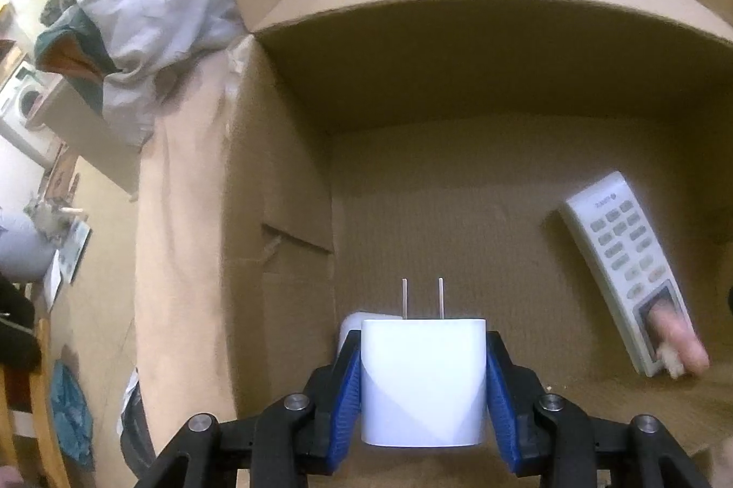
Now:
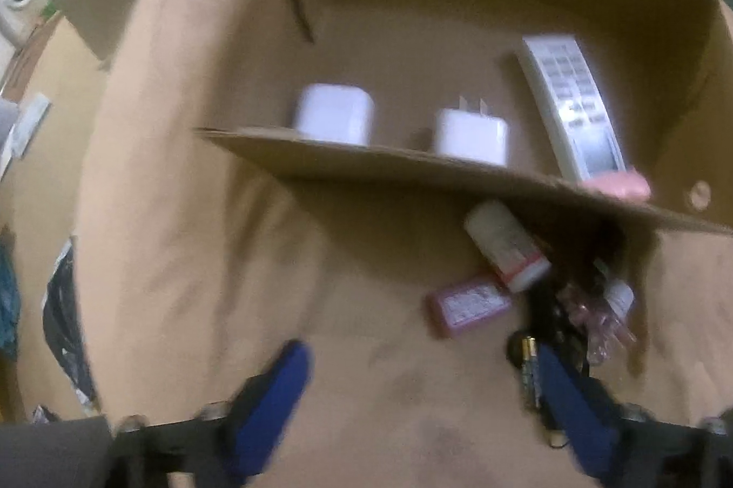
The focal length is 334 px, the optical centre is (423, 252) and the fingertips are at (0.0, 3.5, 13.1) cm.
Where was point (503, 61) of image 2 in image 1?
[546, 224]
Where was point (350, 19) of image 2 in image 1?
[365, 209]
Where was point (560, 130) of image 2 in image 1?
[620, 306]
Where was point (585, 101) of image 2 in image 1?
[642, 258]
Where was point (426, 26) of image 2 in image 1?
[452, 203]
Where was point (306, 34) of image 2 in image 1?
[319, 250]
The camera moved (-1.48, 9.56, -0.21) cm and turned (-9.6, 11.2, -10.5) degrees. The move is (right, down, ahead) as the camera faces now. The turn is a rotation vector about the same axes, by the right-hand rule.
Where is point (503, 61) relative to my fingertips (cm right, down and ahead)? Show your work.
Same point in image 1: (546, 224)
Lens distortion: too large to triangulate
Estimated depth ≈ 20.0 cm
Right of the camera ≈ 5.5 cm
Down from the camera ≈ -13.2 cm
Offset = (right, down, depth) − fingertips = (5.5, -13.2, 20.0) − (0.0, 3.5, 13.1) = (5.5, -16.7, 6.9) cm
Between the fingers? no
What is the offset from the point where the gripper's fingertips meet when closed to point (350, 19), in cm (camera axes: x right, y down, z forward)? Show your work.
Same point in image 1: (365, 209)
Lens distortion: too large to triangulate
Estimated depth ≈ 18.6 cm
Right of the camera ≈ -5.1 cm
Down from the camera ≈ -16.2 cm
Offset = (right, down, depth) − fingertips = (-5.1, -16.2, 18.6) − (0.0, 3.5, 13.1) = (-5.1, -19.7, 5.5) cm
Between the fingers? no
